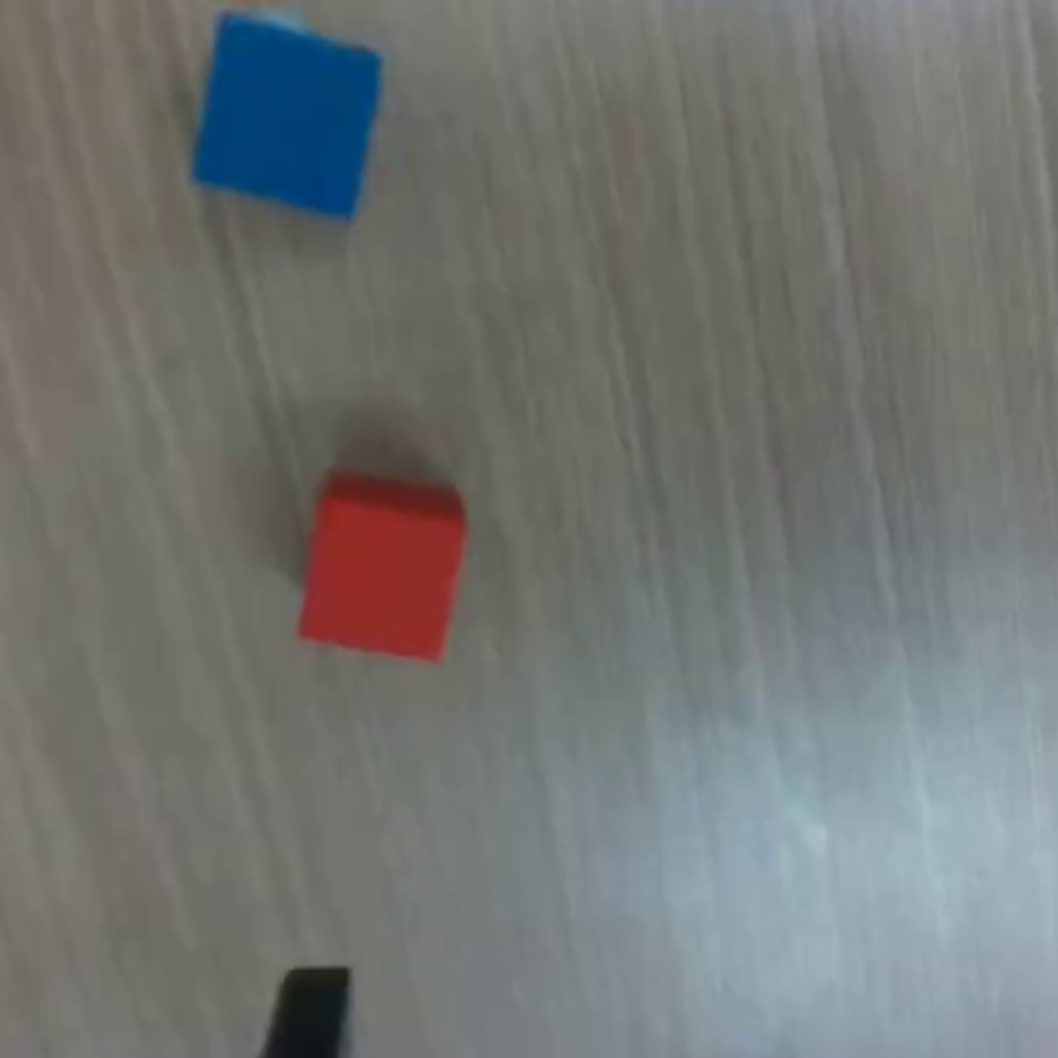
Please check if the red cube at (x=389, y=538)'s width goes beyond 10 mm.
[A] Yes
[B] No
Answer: A
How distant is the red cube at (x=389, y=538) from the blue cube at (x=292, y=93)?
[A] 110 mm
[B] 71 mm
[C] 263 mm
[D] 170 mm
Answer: B
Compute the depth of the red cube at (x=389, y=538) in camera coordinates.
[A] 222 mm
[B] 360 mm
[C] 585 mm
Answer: A
